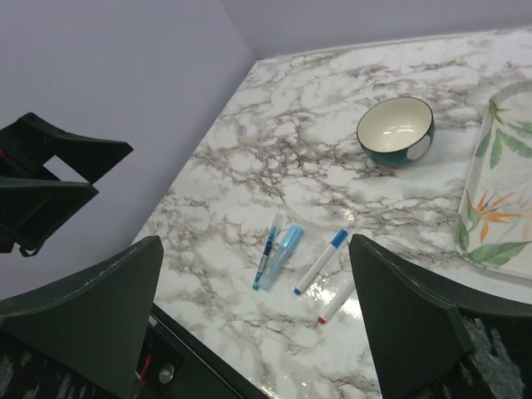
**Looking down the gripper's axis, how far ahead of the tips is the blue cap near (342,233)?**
20.7 centimeters

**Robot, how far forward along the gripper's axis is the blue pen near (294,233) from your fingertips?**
22.8 centimeters

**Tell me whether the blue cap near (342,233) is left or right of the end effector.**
right

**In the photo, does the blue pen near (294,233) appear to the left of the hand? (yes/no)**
no

